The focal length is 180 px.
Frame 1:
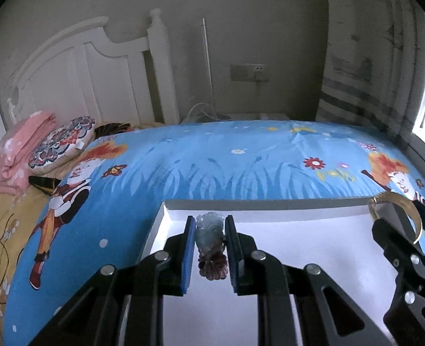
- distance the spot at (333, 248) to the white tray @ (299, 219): 0.052 m.
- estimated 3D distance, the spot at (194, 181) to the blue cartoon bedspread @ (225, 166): 0.054 m.
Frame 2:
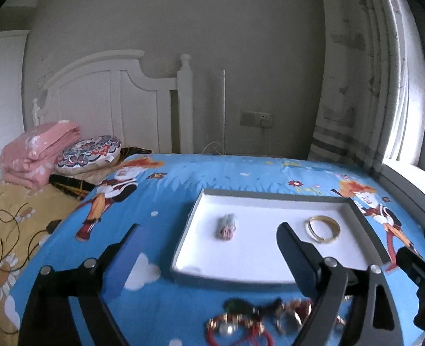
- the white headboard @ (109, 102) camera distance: 0.930 m.
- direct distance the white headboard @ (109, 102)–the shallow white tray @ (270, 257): 1.157 m.
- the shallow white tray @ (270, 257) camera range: 0.211 m.
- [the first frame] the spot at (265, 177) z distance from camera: 0.242 m.
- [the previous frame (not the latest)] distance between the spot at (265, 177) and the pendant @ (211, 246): 0.163 m.
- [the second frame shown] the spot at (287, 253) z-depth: 0.089 m.
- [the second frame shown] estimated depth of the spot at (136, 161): 0.500 m.
